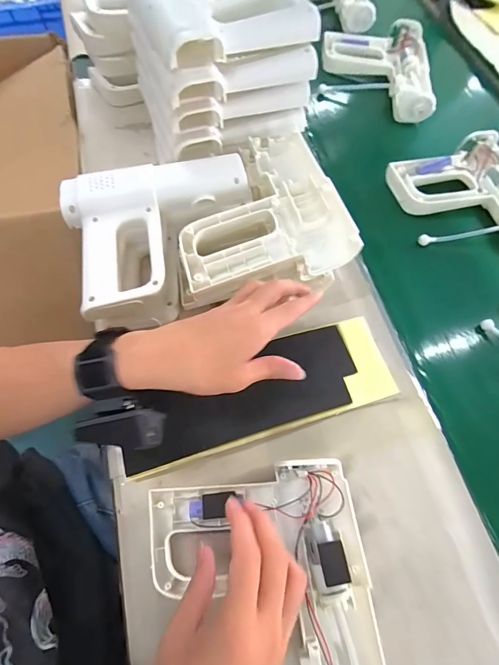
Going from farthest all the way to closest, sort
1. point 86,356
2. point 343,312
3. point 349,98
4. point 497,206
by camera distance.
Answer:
point 349,98
point 497,206
point 343,312
point 86,356

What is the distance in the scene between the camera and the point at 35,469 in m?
0.460

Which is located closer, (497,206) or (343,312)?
(343,312)

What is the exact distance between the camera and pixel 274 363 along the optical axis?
0.309m

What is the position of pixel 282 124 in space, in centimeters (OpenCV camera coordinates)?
(4.3, -27.0, 45.7)

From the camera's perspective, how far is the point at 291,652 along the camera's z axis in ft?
0.914

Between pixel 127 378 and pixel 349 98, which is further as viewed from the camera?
pixel 349 98

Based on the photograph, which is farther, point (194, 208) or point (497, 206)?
point (497, 206)

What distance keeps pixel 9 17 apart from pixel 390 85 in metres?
0.861

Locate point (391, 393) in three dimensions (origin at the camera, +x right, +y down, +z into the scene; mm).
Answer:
(157, 68, 389)

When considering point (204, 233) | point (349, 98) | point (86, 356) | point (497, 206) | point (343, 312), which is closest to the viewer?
point (86, 356)

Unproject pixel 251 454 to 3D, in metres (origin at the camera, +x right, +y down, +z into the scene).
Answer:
(0.002, 0.127, 0.366)

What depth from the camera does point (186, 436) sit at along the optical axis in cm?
35.4

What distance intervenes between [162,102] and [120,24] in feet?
0.700

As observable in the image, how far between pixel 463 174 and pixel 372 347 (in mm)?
331

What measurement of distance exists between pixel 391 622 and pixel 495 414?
12.29 inches

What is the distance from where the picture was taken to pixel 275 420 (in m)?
0.362

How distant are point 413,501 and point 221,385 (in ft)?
0.740

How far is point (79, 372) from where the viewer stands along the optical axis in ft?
0.880

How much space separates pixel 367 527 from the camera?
0.336 meters

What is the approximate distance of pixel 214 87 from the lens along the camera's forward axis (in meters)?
0.386

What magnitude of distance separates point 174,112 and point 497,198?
1.496 ft

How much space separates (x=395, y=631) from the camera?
30.4 centimetres
